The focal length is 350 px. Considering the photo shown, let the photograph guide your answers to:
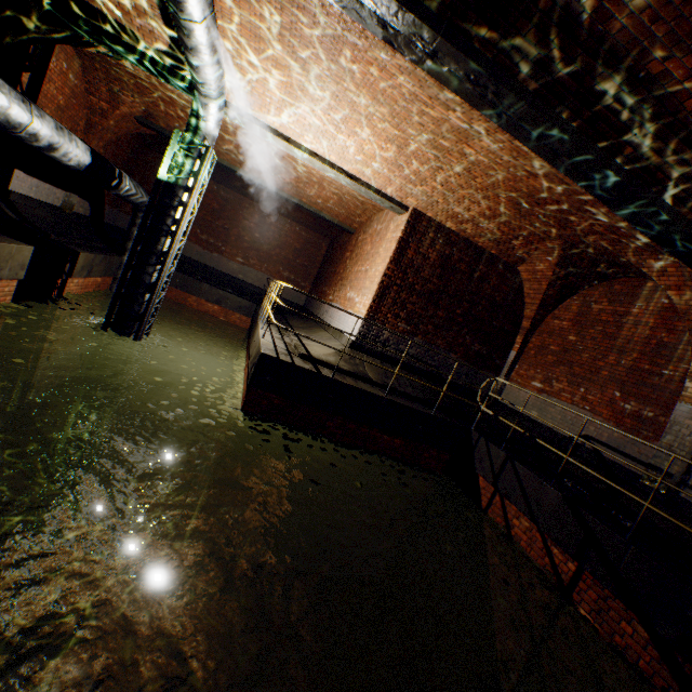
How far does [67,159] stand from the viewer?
6.20 metres

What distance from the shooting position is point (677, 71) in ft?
10.9

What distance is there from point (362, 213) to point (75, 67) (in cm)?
895

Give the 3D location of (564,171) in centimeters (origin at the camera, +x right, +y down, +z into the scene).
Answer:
(305, -243, 481)

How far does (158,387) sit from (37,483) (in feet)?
23.3

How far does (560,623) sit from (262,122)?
10651 mm

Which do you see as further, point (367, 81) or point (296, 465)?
point (296, 465)

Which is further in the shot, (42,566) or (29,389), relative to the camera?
(29,389)

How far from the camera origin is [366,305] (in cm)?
928

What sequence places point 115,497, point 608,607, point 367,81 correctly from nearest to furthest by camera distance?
point 608,607 < point 367,81 < point 115,497

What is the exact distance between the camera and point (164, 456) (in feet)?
33.9

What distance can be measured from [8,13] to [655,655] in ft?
45.9

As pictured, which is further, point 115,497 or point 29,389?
point 29,389

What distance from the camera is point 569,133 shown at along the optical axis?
4191mm

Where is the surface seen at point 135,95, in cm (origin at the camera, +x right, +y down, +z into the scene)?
(-611, -727, 1005)

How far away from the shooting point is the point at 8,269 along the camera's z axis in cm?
634

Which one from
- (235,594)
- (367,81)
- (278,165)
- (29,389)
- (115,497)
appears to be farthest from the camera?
(278,165)

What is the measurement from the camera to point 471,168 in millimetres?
6625

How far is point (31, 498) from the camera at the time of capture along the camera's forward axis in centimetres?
736

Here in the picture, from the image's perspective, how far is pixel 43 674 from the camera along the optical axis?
4840 mm

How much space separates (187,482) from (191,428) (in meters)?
3.53

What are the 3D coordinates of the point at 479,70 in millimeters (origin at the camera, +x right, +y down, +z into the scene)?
(1468, -3026, 3805)

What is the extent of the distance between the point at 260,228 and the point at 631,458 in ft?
54.6
